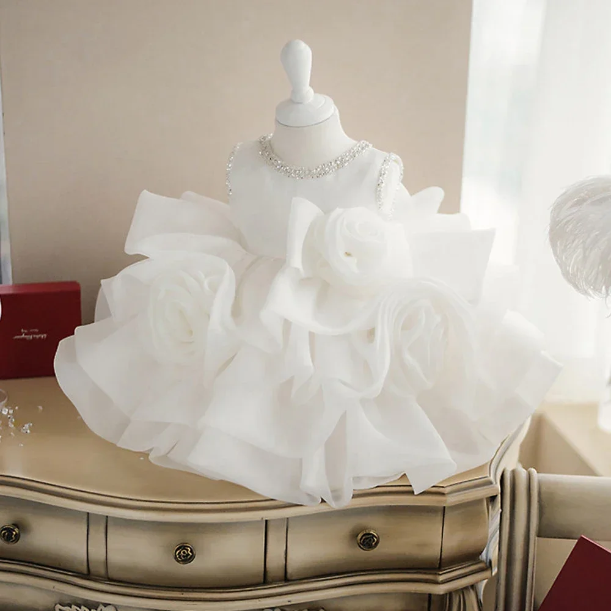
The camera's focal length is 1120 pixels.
1. What does the carved wooden drawer seen at (186, 553) measure lengthwise? I need it in m.
0.21 m
2. Quick one: is the fabric rose flower seen at (193, 312) under 0.2 m wide?
yes
3. Please report the distance between the lens and the fabric rose flower seen at (193, 312). I need it in m.
1.51 m
4. Which would measure longer end to end, the white dress bodice seen at (316, 185) or the drawer front seen at (372, 536)?
the white dress bodice
5. Find the distance between the white dress bodice seen at (316, 185) and the camera. I need it in m.
1.59 m
